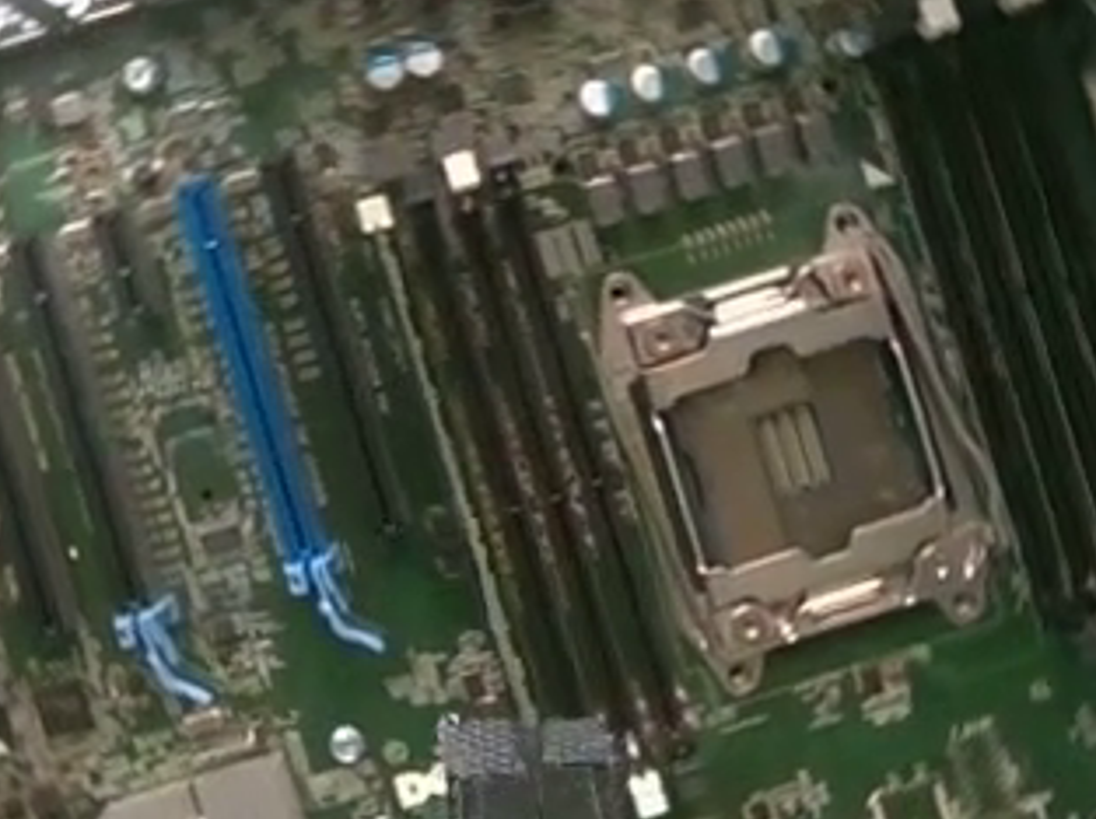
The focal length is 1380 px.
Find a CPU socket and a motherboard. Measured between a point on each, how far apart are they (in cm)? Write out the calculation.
CPU socket: pixel (796, 432), depth ≈ 32.6 cm
Motherboard: pixel (306, 369), depth ≈ 32.6 cm
Gap in the image plane ≈ 11.7 cm
Depth gap = 32.6 - 32.6 = 0.0 cm
Distance = √(gap in the image plane² + depth gap²) = √(11.7² + 0.0²) = 11.7 cm
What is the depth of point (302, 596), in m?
0.326
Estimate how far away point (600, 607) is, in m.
0.324
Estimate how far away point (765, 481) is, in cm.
32.4
